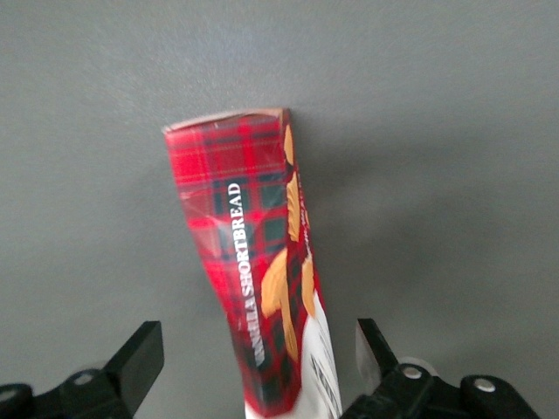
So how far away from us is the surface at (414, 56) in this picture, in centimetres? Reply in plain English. The surface at (414, 56) lies at roughly 20.3 centimetres from the camera.
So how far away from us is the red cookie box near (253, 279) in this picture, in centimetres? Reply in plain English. The red cookie box near (253, 279) lies at roughly 12.7 centimetres from the camera.
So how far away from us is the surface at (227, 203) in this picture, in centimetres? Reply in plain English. The surface at (227, 203) lies at roughly 12.1 centimetres from the camera.
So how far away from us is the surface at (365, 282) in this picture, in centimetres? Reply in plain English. The surface at (365, 282) lies at roughly 24.5 centimetres from the camera.
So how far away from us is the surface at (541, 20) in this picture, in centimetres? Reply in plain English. The surface at (541, 20) lies at roughly 19.8 centimetres from the camera.
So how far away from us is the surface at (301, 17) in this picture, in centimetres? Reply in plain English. The surface at (301, 17) lies at roughly 19.7 centimetres from the camera.
